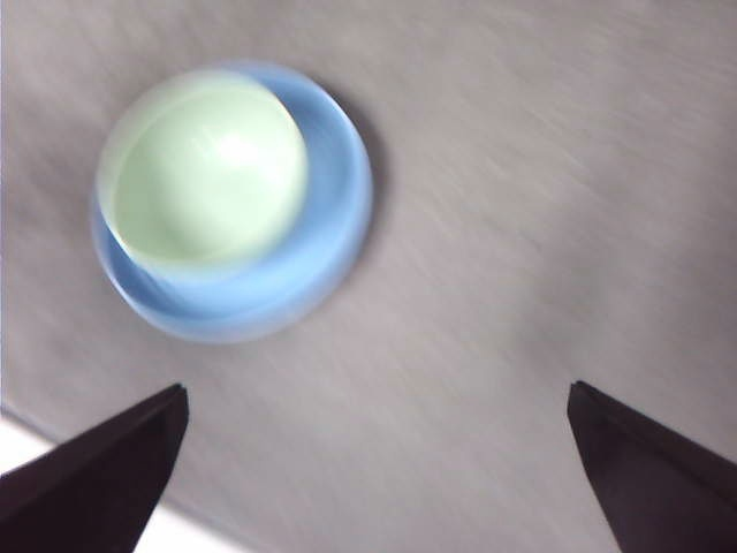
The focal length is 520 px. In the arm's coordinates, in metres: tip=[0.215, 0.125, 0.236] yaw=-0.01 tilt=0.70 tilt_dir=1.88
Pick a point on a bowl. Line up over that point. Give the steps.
Bowl: at (205, 168)
Going straight down, the gripper lands at: (466, 418)
Offset right in the image ≈ -0.186 m
Offset up in the image ≈ 0.181 m
Image right, in the arm's axes = (cos(yaw), sin(yaw)) = (cos(-0.01), sin(-0.01)) = (1.000, -0.010)
Image up, in the arm's axes = (-sin(yaw), cos(yaw)) = (0.010, 1.000)
Move = offset right · image right + offset up · image up = -0.186 · (1.000, -0.010) + 0.181 · (0.010, 1.000) = (-0.184, 0.183) m
Goal = tip + move = (0.215, 0.125) + (-0.184, 0.183) = (0.031, 0.308) m
Length of the move = √((-0.184)² + 0.183²) = 0.260 m
Lined up before moving (within 0.02 m)? 0.260 ≥ 0.02, so no
